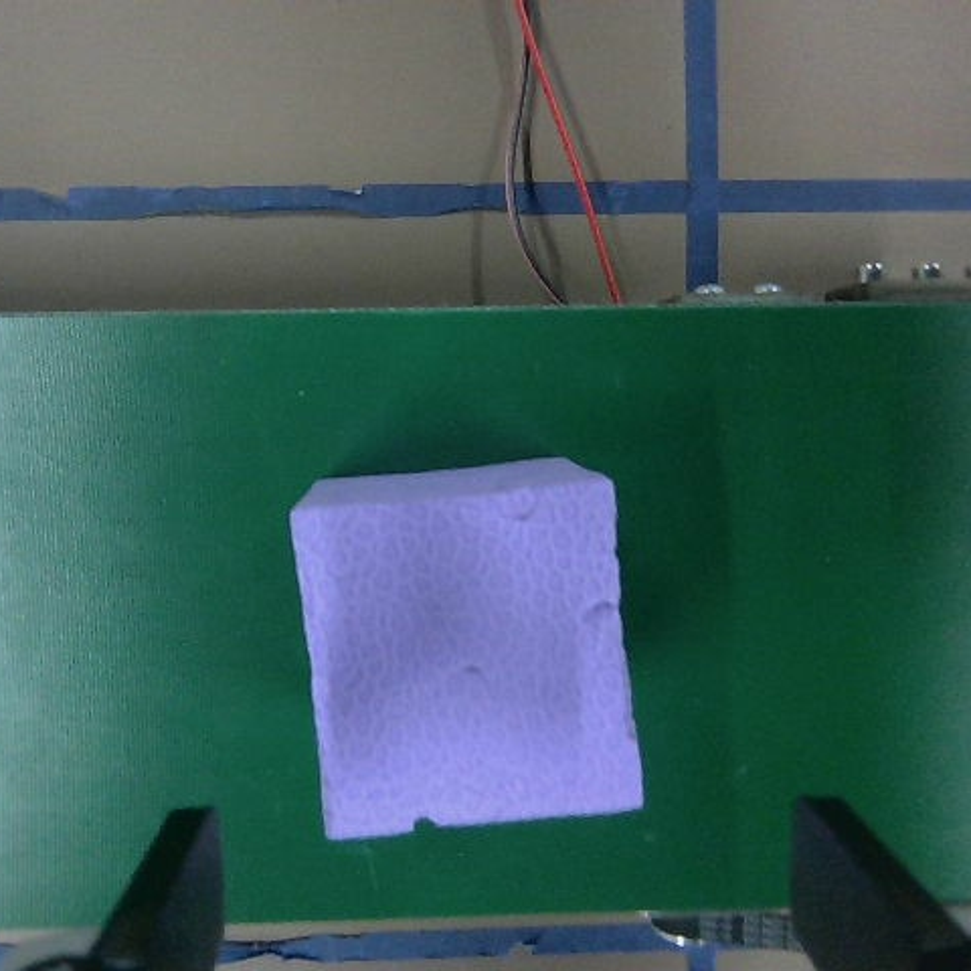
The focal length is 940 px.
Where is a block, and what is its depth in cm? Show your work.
Pixel: (462, 626)
Endpoints: (312, 662), (622, 632)
Size in the image = sqrt((622 - 312)^2 + (662 - 632)^2) = 311 px
Real size ≈ 6.1 cm
Depth = focal length * real size / size in the image = 940 * 6.1 / 311 = 18.4 cm
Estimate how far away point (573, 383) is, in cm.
22.2
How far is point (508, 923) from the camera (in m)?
0.309
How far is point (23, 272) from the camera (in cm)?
28.6
